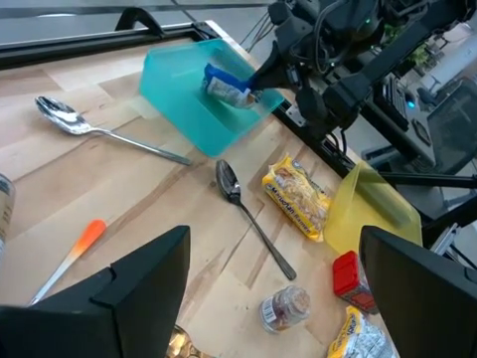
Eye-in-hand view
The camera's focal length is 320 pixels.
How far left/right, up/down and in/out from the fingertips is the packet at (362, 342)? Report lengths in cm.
right: 13.2; down: 27.3; forward: 21.4
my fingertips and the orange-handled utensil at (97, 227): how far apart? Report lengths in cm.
27.9
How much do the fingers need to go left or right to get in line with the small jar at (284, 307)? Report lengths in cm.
right: 2.9
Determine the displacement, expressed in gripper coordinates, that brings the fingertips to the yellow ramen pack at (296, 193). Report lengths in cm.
right: 6.6; down: 14.2; forward: 39.5
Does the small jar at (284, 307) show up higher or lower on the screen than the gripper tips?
lower
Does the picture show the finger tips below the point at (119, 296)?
no
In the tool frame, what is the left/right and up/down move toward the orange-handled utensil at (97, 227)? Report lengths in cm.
left: 16.8; down: 10.2
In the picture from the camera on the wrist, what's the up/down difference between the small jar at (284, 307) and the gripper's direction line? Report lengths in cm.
down: 20.1
